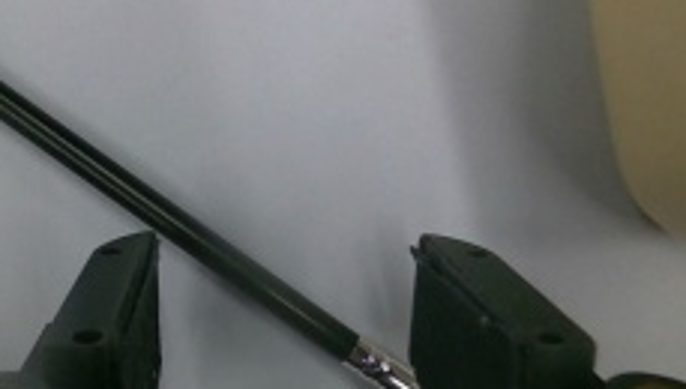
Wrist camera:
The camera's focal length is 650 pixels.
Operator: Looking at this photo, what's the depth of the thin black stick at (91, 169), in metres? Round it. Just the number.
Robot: 0.11
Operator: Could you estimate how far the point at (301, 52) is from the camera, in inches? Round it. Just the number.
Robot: 5
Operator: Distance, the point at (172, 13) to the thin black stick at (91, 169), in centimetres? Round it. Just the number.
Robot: 3
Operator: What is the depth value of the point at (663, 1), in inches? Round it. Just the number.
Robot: 4
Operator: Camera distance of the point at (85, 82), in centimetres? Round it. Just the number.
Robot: 11
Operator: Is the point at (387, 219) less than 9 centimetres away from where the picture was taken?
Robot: Nope
